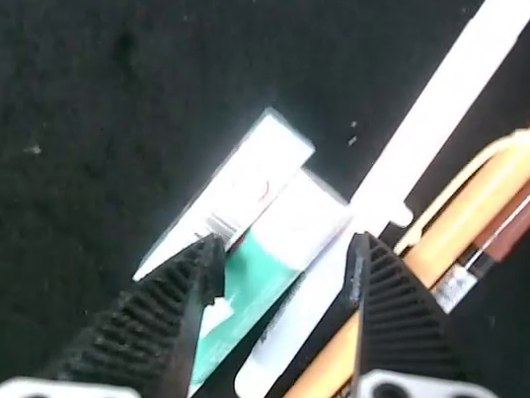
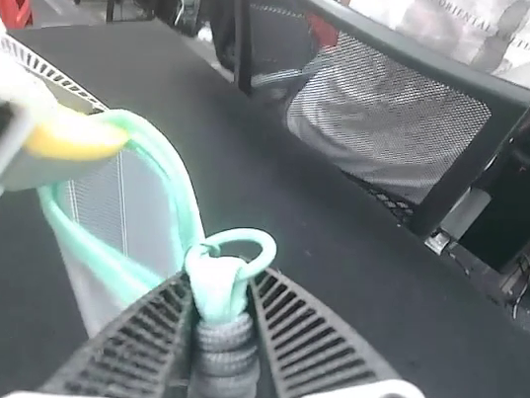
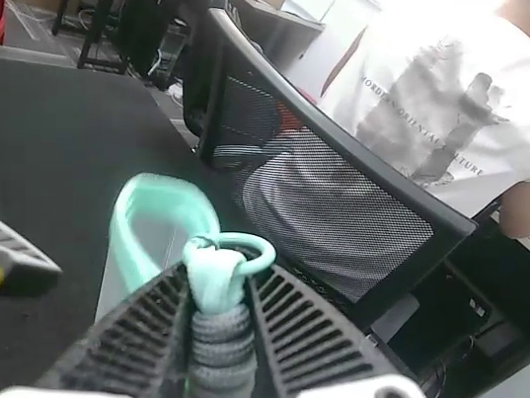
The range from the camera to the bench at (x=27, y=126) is 0.534m.
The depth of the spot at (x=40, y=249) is 0.417m.
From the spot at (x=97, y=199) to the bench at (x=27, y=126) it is 0.134m.
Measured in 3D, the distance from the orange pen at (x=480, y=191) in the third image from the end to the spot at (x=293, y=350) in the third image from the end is 0.073m.
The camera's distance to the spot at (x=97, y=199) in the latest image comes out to 0.503m.
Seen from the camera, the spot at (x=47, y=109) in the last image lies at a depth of 0.582m.
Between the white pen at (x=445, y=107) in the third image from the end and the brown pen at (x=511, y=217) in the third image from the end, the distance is 0.037m.
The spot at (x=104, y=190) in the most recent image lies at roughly 0.521m from the camera.
